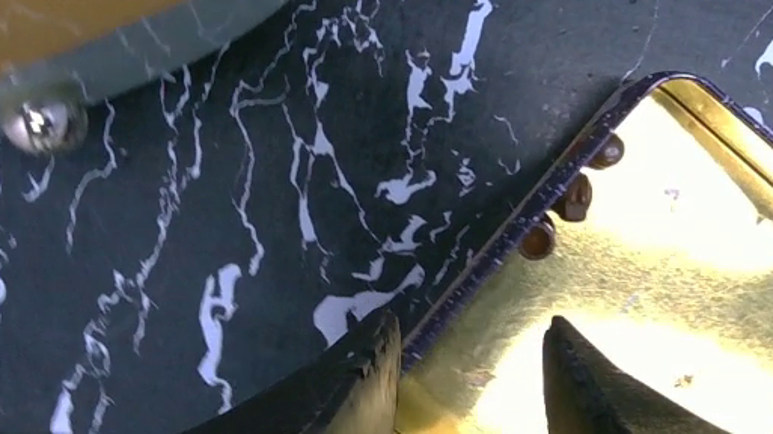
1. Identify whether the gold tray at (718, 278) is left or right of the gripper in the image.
right
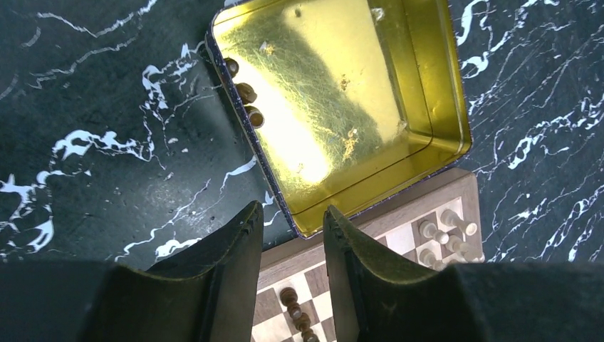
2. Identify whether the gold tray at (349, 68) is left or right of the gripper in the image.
right
